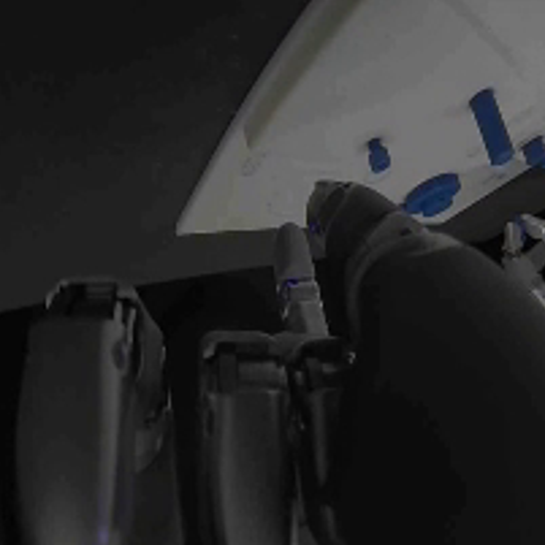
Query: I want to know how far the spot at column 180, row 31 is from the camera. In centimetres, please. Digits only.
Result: 13.8
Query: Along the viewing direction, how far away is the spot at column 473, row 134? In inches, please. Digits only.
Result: 9.4
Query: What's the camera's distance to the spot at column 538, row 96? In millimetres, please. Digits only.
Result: 222
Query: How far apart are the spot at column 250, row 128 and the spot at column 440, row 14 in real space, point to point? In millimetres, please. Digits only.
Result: 99
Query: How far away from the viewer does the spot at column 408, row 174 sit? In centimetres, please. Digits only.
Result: 29.0
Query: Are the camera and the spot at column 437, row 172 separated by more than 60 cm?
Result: No
